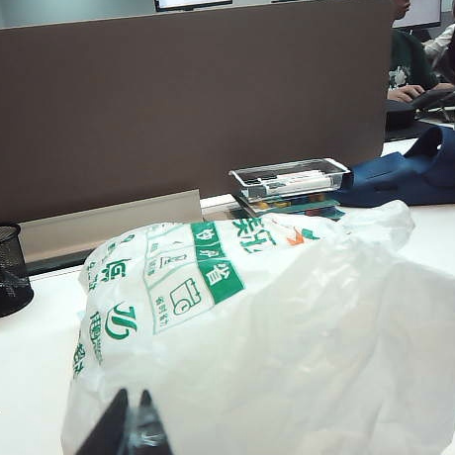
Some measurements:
Q1. Distance of the bag located at (281, 336) from the gripper fingertips? A rough figure will do. Write numbers in words.
A1. nineteen centimetres

